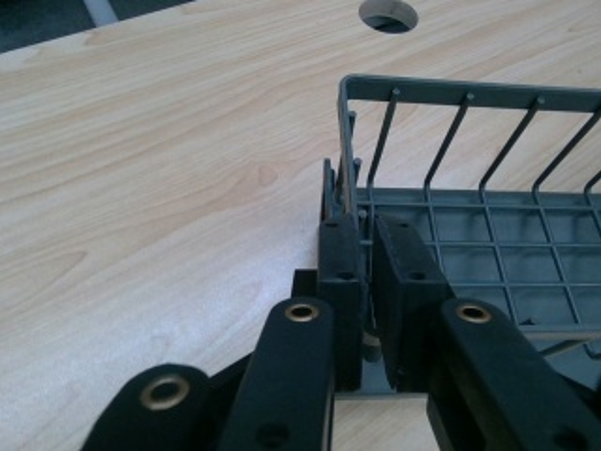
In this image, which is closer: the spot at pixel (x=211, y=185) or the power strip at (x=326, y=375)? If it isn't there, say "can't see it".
can't see it
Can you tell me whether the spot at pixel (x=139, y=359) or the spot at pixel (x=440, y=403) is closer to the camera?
spot at pixel (x=440, y=403)
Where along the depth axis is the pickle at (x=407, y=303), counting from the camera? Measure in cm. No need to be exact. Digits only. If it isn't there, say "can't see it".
can't see it
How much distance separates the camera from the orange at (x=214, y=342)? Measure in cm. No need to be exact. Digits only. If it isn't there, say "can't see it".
can't see it
